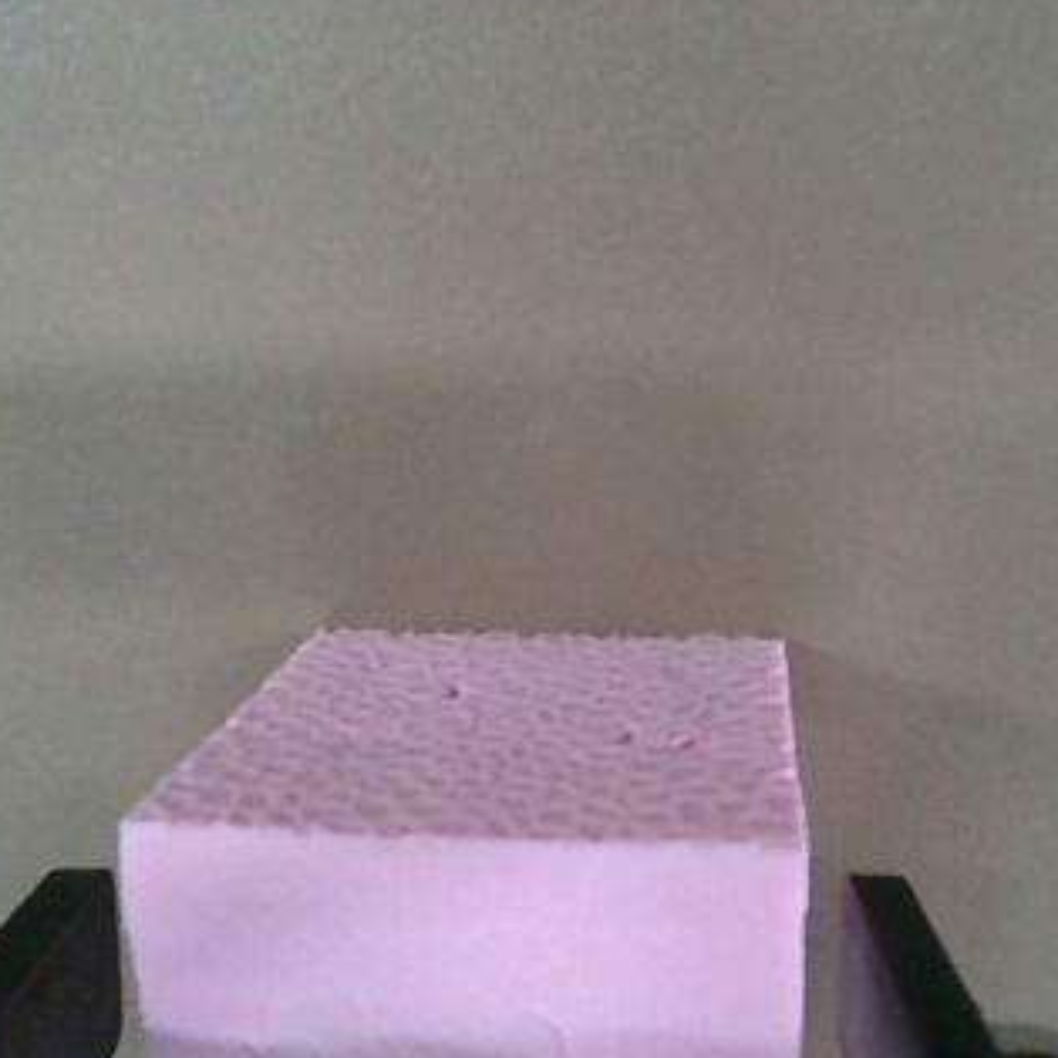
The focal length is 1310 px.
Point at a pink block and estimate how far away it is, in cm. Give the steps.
Pixel: (463, 904)
Opposite edges: (133, 943), (800, 943)
Apparent size = 800 − 133 = 667 px
True size ≈ 5.7 cm
Depth = focal length × true size / apparent size = 1310 × 5.7 / 667 = 11.2 cm
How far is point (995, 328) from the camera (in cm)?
14.9
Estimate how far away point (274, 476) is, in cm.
16.5
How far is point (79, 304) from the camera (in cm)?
16.3
